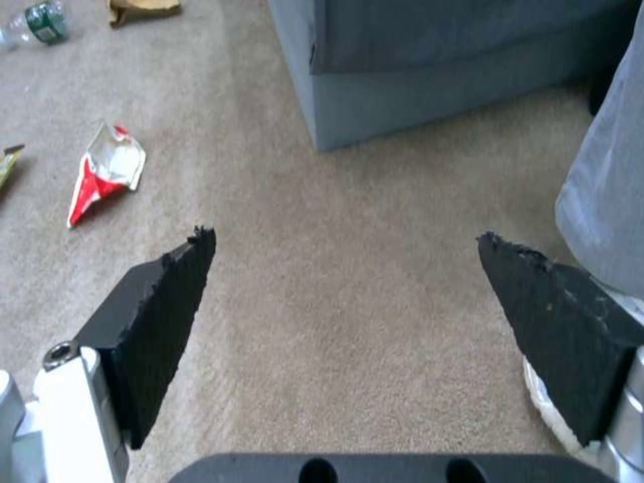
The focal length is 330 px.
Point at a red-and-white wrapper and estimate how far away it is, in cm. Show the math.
Pixel: (108, 170)
Edges: (78, 172), (136, 189)
Apparent size = sqrt((136 - 78)^2 + (189 - 172)^2) = 60 px
Real size: about 10.3 cm
Distance = focal length * real size / apparent size = 330 * 10.3 / 60 = 56.7 cm
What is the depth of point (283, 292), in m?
0.43
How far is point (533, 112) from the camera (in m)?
0.58
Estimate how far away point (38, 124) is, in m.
0.66
